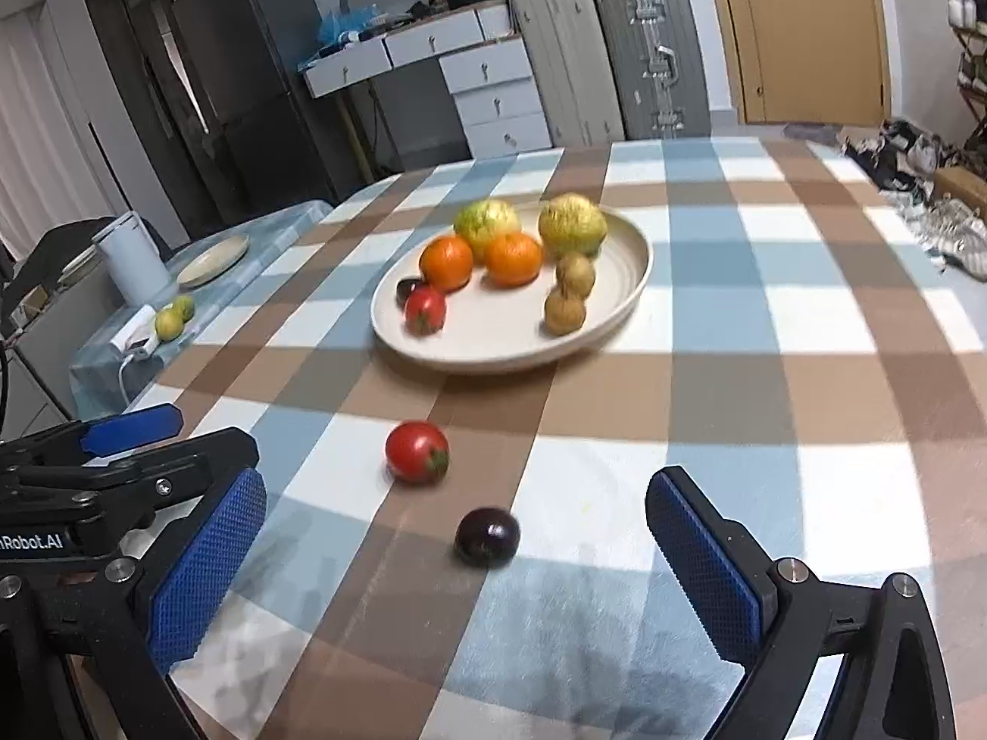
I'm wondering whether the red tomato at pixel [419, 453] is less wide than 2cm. Nope
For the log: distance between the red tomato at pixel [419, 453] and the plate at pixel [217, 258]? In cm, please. 93.9
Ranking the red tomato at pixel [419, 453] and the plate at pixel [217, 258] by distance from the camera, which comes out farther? plate
